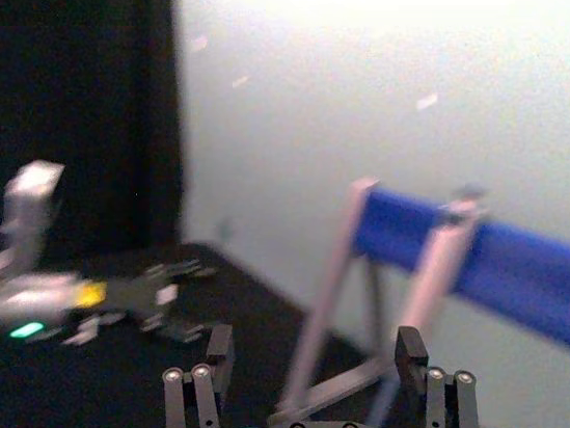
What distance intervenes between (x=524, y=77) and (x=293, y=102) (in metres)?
0.365

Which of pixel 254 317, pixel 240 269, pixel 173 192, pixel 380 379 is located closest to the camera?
pixel 380 379

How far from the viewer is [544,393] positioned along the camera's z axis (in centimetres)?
41.0

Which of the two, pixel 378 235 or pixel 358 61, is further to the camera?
pixel 358 61

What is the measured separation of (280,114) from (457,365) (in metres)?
0.469

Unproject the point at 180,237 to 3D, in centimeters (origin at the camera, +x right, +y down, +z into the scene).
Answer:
(-27.4, 6.1, 107.8)

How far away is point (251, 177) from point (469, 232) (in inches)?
21.10

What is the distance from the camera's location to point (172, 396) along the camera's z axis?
0.420 feet

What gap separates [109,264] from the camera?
32.34 inches

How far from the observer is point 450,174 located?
0.465 metres

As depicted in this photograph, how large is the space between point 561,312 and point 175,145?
2.941 ft

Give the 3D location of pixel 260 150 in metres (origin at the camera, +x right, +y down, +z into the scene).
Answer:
(-0.047, -0.120, 0.772)

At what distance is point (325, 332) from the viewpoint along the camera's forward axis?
0.451 meters

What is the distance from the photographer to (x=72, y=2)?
844 millimetres

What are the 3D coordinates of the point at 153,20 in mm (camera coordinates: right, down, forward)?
(-300, -441, 928)

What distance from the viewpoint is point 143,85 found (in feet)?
3.176

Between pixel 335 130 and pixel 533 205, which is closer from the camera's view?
pixel 533 205

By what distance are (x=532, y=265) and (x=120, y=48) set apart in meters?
0.928

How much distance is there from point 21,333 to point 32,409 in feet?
0.350

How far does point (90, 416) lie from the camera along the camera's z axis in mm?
445

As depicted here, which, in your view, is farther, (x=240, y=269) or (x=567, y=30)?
(x=240, y=269)

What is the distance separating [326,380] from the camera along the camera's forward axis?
20.15 inches

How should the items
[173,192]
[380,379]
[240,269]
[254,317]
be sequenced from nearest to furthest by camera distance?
[380,379]
[254,317]
[240,269]
[173,192]
